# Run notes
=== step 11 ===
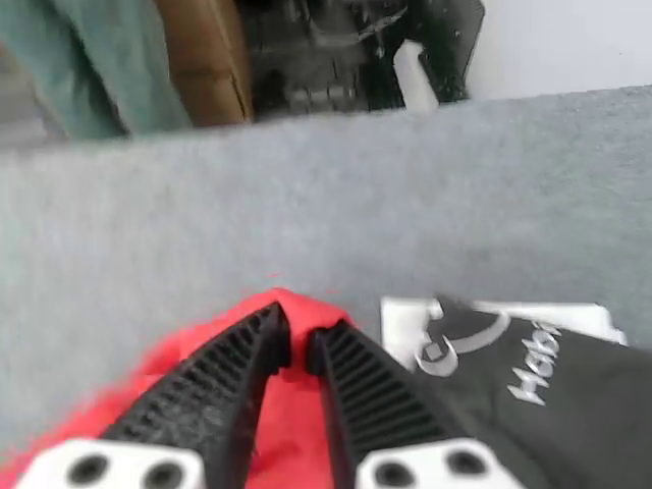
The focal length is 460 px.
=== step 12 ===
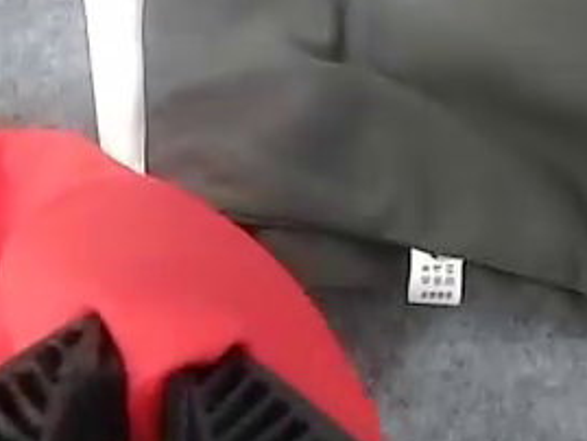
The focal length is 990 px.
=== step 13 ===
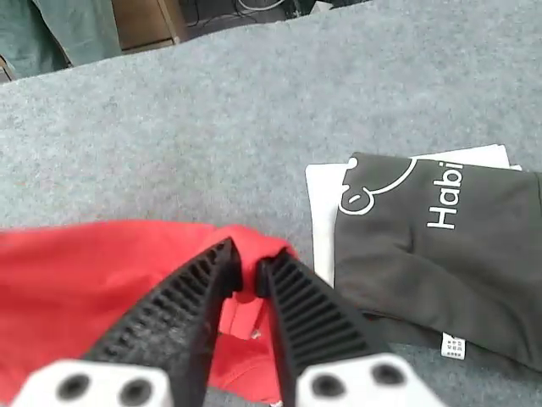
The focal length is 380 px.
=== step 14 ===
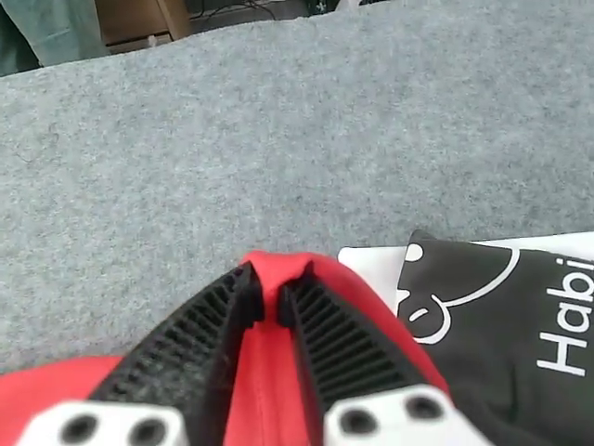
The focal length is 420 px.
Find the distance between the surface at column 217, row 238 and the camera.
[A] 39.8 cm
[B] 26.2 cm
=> B
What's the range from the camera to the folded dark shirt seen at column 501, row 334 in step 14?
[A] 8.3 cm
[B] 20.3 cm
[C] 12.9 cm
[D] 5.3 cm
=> B
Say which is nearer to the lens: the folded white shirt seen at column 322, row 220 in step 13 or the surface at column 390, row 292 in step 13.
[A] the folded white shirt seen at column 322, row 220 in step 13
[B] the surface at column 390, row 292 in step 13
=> B
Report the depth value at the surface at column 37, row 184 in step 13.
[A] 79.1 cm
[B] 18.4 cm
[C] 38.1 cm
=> C
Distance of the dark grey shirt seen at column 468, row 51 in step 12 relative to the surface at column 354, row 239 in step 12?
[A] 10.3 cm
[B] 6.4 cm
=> B
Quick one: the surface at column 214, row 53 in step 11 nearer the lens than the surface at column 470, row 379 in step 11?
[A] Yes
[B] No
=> B
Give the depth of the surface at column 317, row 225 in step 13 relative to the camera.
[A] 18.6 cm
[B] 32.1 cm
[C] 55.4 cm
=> B
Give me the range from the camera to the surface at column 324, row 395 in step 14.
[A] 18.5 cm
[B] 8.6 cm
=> B
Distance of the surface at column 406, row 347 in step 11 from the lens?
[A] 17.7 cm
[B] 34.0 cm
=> B
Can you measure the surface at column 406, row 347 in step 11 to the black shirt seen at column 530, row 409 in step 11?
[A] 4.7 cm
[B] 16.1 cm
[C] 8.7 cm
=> C
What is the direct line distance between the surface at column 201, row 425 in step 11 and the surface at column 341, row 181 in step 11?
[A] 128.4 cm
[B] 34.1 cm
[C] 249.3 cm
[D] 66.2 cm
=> B
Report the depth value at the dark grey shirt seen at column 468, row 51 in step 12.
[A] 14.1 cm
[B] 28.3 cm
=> B
